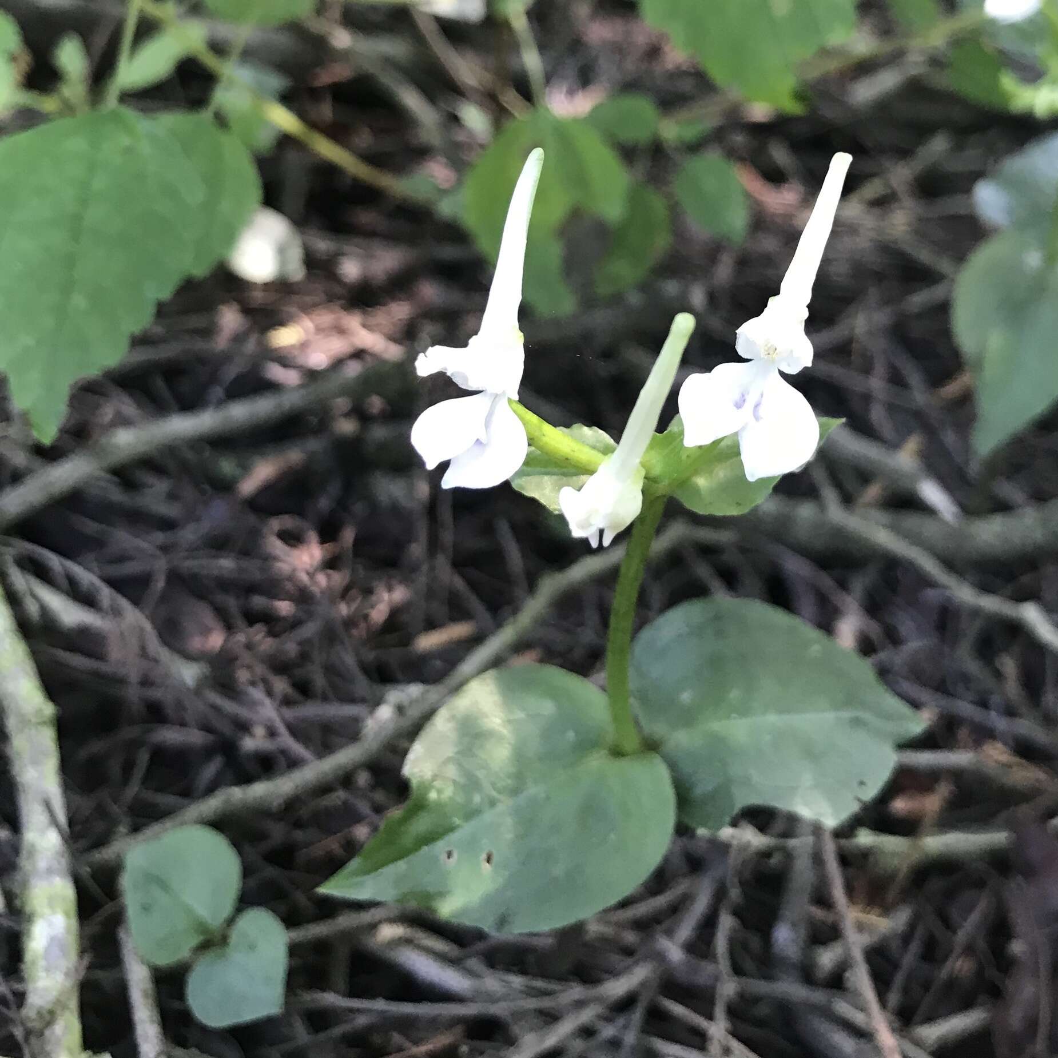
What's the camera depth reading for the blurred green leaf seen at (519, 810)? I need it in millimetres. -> 153 millimeters or so.
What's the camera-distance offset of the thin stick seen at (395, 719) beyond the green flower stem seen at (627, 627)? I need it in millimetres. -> Something like 29 millimeters.
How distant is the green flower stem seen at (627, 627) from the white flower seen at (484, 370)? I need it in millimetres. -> I'd say 36 millimeters.
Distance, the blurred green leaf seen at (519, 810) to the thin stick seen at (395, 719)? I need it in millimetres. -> Straight line: 33 millimeters.
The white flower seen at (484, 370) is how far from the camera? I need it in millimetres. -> Roughly 131 millimeters.
